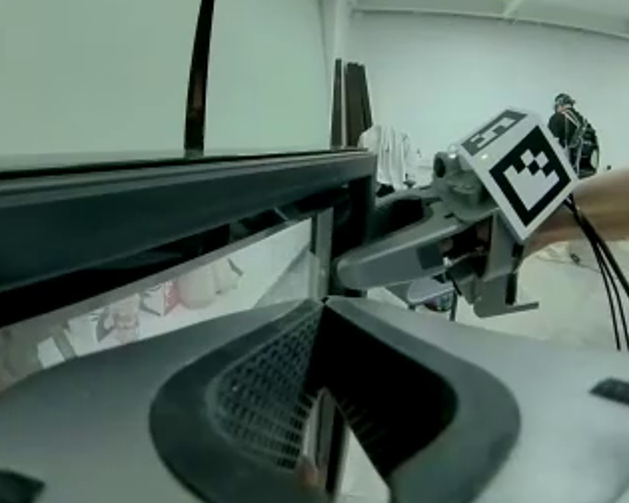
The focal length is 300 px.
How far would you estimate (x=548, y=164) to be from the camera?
0.192m

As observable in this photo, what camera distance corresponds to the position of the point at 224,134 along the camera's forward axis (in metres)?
1.487

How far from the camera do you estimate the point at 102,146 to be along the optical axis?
84.8 centimetres

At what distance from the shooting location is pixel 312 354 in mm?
115

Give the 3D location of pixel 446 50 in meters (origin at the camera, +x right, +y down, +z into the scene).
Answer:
(1.625, -2.318, 2.878)

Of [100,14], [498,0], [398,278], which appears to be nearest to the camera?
[398,278]

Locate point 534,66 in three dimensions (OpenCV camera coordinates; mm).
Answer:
(2736, -2057, 2686)

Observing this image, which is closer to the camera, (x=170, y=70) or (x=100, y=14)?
(x=100, y=14)

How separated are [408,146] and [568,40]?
9.379ft

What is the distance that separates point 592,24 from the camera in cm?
220.9

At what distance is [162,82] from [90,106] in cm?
35.9

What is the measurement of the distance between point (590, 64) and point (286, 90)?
12.813ft

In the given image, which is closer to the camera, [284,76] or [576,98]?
[284,76]

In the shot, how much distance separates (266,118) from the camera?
1.883 m

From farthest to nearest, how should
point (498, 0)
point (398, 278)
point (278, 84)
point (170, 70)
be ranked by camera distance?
point (498, 0)
point (278, 84)
point (170, 70)
point (398, 278)

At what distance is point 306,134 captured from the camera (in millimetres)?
2726

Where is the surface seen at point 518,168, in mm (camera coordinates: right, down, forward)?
(152, -53, 193)

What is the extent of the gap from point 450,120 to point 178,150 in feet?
10.279

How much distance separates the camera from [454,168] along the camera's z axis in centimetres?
24.2

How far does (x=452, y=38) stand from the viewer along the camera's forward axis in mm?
2810

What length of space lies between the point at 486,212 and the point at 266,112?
6.367 ft

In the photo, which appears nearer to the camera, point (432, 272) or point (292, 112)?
point (432, 272)

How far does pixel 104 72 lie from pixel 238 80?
87.2 centimetres
